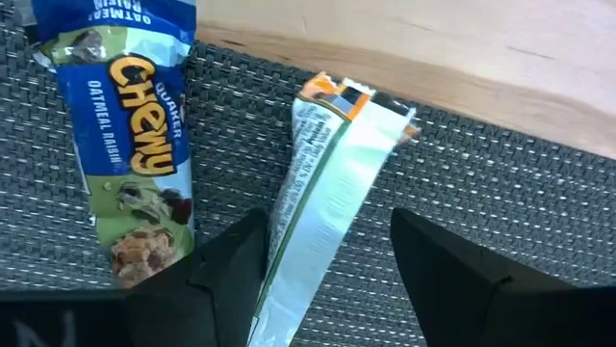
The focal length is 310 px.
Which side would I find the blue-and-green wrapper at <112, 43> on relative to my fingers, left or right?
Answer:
Pretty sure it's left.
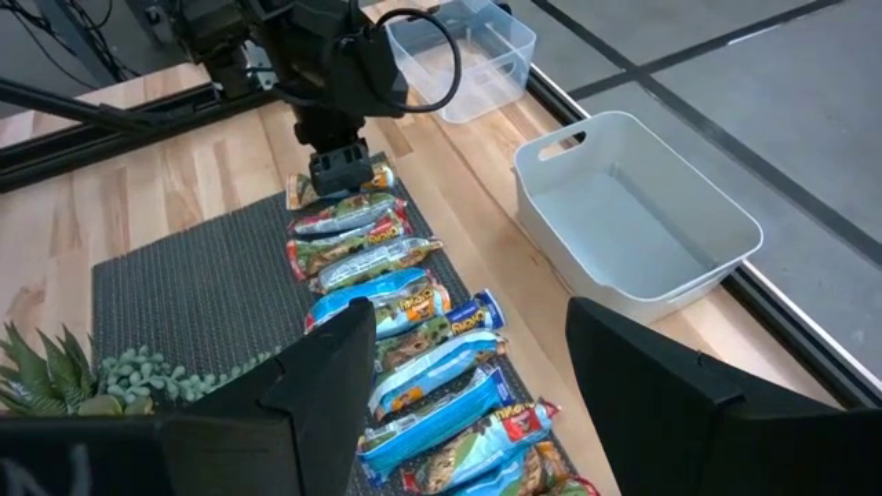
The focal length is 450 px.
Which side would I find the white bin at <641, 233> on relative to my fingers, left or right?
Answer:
Pretty sure it's right.
